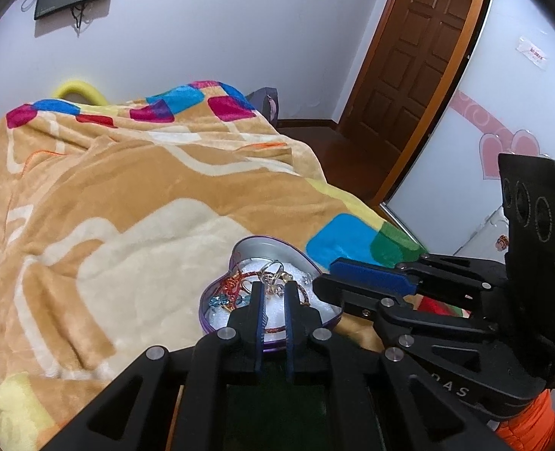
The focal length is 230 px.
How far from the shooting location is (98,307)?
0.14 meters

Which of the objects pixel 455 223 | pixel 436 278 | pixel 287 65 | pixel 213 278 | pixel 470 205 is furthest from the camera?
pixel 287 65

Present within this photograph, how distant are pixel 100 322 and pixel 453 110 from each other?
126.6 cm

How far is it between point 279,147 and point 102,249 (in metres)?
0.38

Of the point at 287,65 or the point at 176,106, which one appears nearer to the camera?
the point at 176,106

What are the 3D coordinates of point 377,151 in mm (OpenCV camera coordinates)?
(845, -630, 1786)

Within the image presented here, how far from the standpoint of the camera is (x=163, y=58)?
0.89 meters

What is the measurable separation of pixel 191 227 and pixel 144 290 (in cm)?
8.1

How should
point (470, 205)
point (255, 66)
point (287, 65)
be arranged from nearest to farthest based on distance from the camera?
point (470, 205)
point (255, 66)
point (287, 65)

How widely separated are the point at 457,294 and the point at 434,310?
11.8 cm

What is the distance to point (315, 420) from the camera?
4.75 inches

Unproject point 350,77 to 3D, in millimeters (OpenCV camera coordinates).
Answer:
(648, -1319, 1710)

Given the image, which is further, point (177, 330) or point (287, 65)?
point (287, 65)

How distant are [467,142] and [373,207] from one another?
668 mm

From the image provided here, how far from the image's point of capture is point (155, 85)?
988mm

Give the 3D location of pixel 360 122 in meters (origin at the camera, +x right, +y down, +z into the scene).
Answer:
(0.731, -0.908, 1.827)

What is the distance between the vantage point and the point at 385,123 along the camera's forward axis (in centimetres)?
162.2

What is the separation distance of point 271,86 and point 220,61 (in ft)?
1.47

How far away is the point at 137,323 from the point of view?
0.15 meters

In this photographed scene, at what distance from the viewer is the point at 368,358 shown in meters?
0.07

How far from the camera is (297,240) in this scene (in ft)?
0.80

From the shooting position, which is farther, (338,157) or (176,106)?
(338,157)

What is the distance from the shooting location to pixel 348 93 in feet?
5.91
